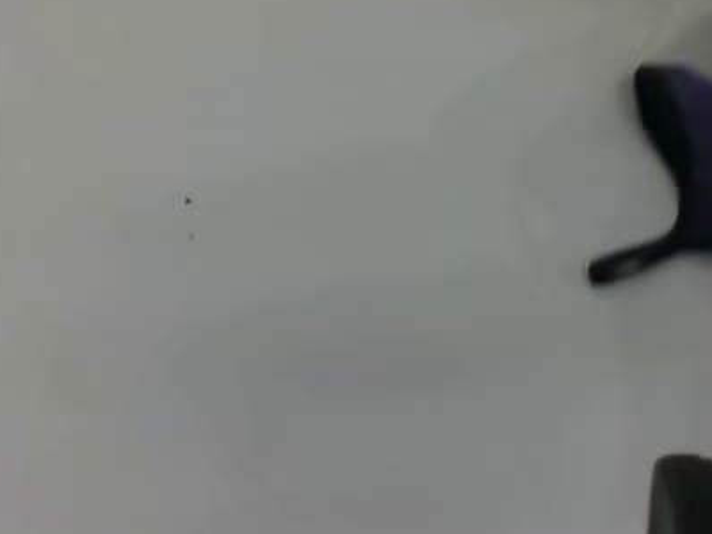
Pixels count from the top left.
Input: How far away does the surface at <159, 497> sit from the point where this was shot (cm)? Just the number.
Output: 49.0
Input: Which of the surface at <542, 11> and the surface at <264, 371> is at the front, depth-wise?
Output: surface at <264, 371>
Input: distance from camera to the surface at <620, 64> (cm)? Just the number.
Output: 57.7
